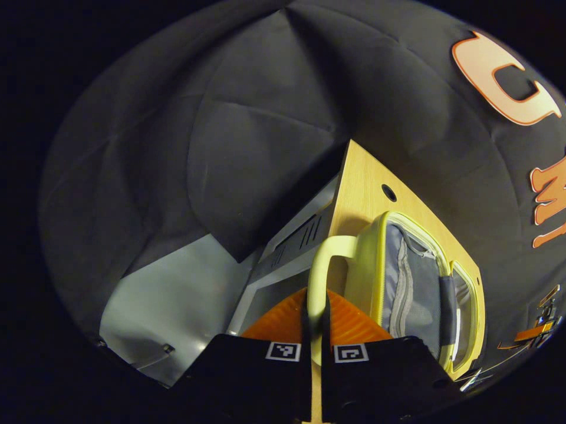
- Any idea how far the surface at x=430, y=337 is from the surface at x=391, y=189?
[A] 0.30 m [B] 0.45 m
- B
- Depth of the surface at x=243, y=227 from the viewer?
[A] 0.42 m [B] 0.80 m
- B
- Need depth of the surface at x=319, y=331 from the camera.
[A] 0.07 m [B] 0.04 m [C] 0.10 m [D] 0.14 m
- C
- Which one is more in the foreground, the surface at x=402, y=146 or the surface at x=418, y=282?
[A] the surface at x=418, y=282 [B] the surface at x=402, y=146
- A
